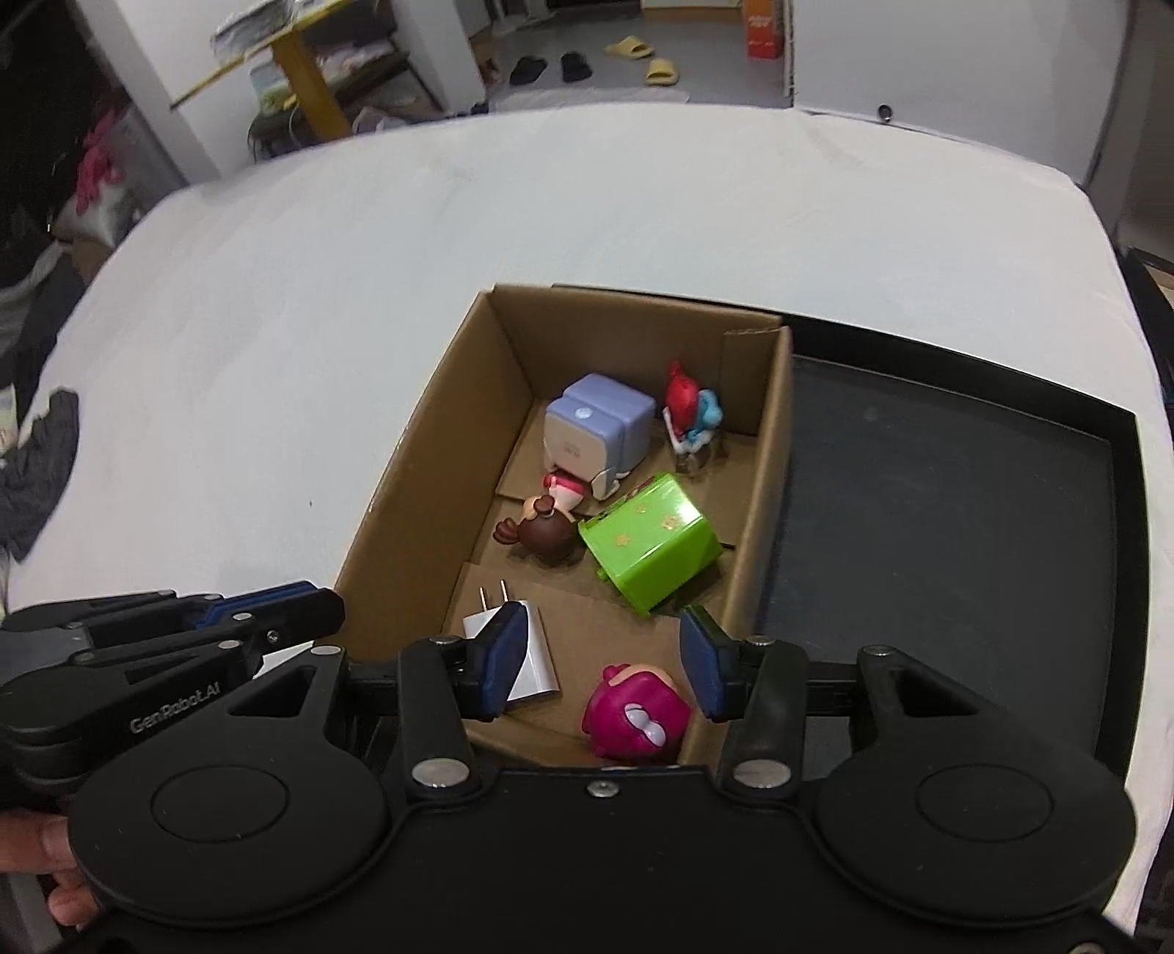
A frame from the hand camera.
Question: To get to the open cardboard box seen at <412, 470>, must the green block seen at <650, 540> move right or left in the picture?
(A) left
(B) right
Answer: A

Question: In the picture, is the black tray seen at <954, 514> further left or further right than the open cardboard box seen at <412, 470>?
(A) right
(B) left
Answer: A

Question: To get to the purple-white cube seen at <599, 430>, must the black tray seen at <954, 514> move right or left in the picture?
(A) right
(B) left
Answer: B

